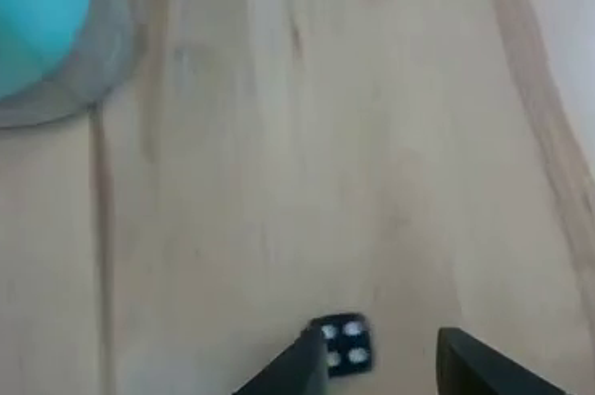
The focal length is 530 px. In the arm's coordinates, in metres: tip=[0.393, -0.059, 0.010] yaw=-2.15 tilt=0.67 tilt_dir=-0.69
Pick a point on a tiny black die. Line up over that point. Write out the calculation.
Tiny black die: at (346, 349)
Going straight down, the gripper lands at: (377, 373)
Error right in the image ≈ -0.009 m
Error up in the image ≈ 0.003 m
Image right, in the arm's axes = (cos(yaw), sin(yaw)) = (cos(-2.15), sin(-2.15)) = (-0.547, -0.837)
Image up, in the arm's axes = (-sin(yaw), cos(yaw)) = (0.837, -0.547)
Move = error right × image right + error up × image up = -0.009 × (-0.547, -0.837) + 0.003 × (0.837, -0.547) = (0.007, 0.006) m
New position = tip + move = (0.393, -0.059) + (0.007, 0.006) = (0.400, -0.053) m
Length of the move = √(0.007² + 0.006²) = 0.009 m
Lined up before the move (within 0.02 m)? 0.009 < 0.02, so yes
